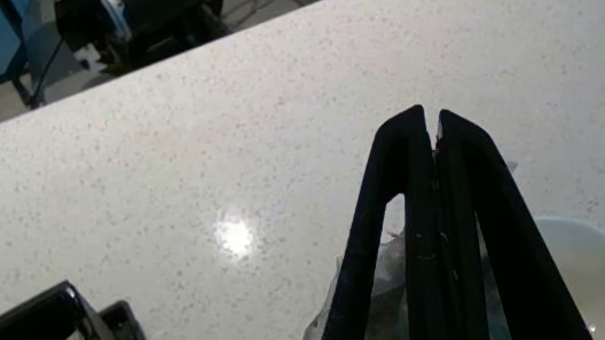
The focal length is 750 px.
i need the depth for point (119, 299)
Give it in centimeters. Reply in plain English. Around 47.5 centimeters.
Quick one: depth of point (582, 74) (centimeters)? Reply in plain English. Estimated at 54.7 centimeters.
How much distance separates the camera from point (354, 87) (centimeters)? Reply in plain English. It's roughly 57.8 centimeters from the lens.
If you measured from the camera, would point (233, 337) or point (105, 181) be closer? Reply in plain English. It looks like point (233, 337) is nearer.
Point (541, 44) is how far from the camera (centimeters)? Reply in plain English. That's 57.3 centimeters.
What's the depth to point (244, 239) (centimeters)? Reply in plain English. Estimated at 51.1 centimeters.
